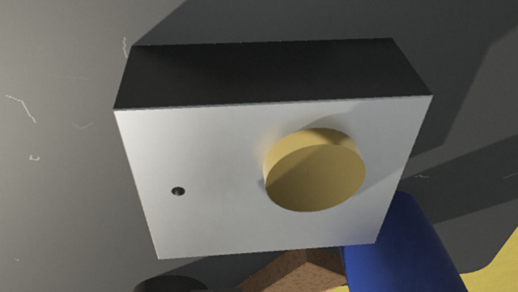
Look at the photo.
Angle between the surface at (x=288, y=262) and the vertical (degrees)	0 degrees
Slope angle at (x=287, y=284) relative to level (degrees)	0 degrees
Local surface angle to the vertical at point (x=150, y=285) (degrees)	0 degrees
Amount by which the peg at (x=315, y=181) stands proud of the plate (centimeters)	0.8 cm
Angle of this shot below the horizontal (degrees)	46 degrees
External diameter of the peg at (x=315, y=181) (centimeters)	3.7 cm
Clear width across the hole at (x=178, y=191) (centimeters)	0.5 cm
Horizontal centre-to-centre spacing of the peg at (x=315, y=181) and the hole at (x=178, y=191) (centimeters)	5.3 cm
